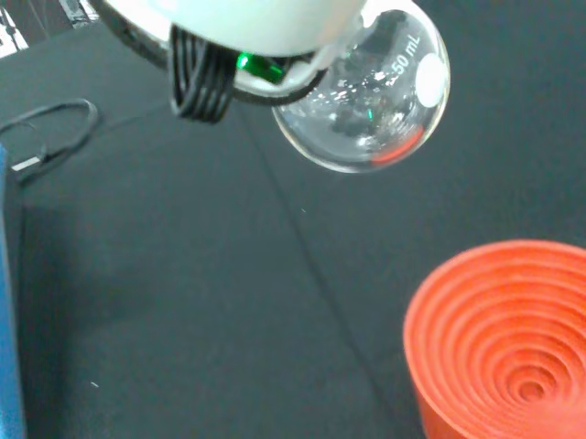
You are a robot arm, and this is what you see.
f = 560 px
> Between the stand at (508, 353) and the point at (51, 267), how far is it, in cm? Tell me briefly.
Just about 31.4 cm.
> Is the point at (375, 254) less than 50 cm away from where the picture was taken? (yes/no)
yes
> What is the distance between the camera and the stand at (508, 353), in cm? Tell me briefly.
24.3 cm from the camera.
> what is distance between the point at (516, 161) and the point at (331, 422)
[cm] Tell me briefly.
Estimated: 21.0 cm.
> From the viewpoint of this shot, is the point at (401, 230) under 20 cm away? (yes/no)
no
